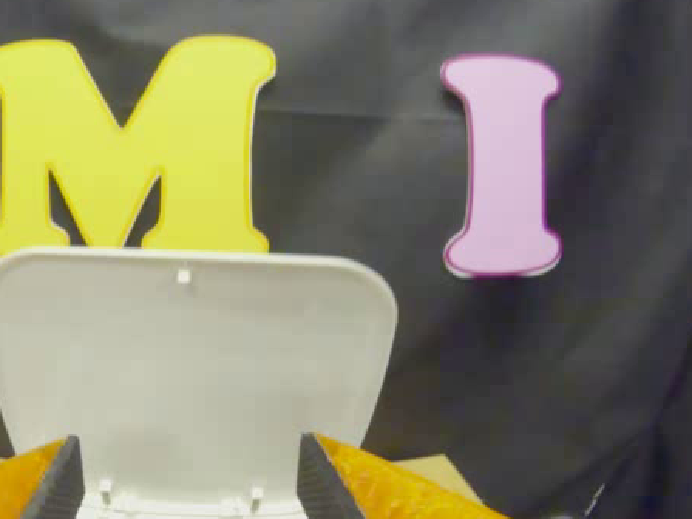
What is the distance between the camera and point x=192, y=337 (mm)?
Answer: 200 millimetres
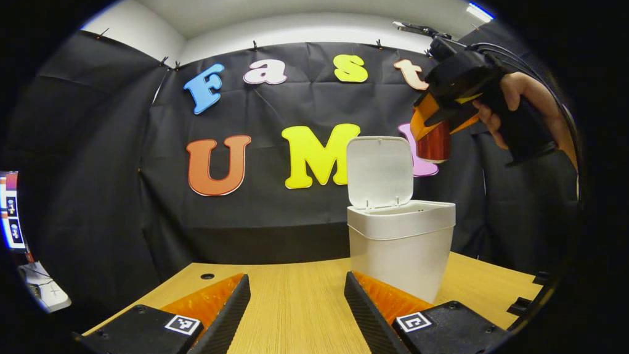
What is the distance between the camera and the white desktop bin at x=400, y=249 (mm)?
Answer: 265 millimetres
